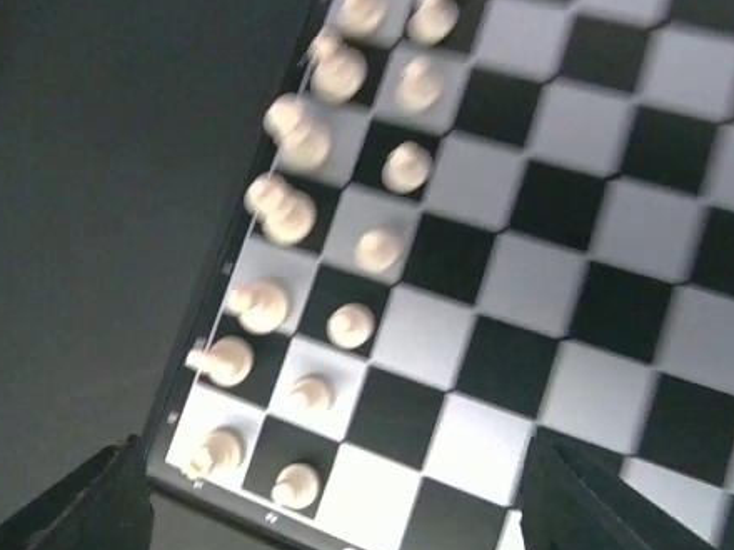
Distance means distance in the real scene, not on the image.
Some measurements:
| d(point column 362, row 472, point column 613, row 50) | 186 mm |
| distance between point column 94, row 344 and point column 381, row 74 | 172 mm |
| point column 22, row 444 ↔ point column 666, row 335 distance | 268 mm |
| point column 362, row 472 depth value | 244 mm |
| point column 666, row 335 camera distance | 236 mm |
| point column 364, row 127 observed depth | 263 mm |
